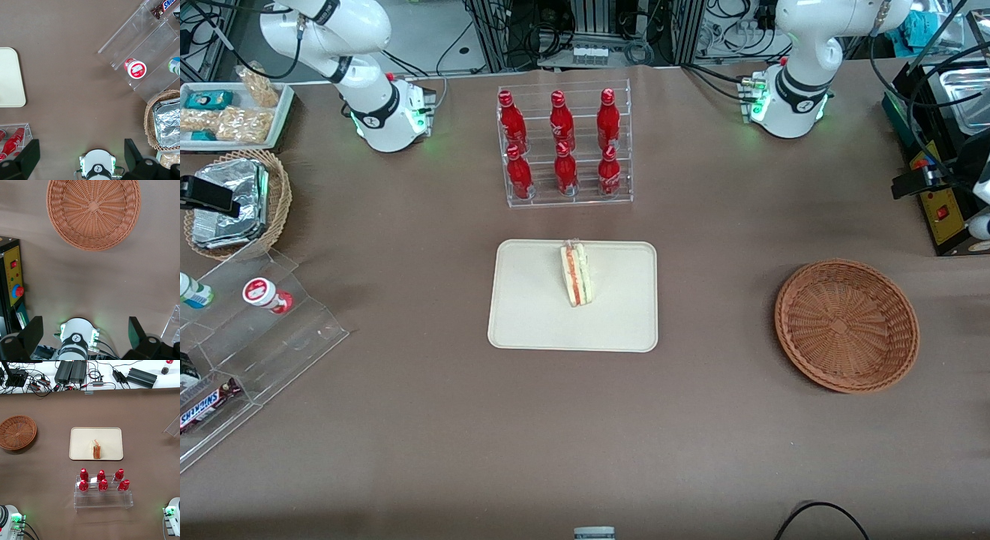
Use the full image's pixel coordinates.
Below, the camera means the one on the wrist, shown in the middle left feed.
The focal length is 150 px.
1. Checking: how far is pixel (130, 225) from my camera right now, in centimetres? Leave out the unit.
46.2
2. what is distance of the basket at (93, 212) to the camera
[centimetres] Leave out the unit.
49.6
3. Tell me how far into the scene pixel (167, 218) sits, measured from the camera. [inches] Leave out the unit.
19.2
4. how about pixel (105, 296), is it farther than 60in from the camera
no
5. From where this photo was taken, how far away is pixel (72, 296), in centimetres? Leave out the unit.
67.5
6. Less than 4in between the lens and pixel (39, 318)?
no
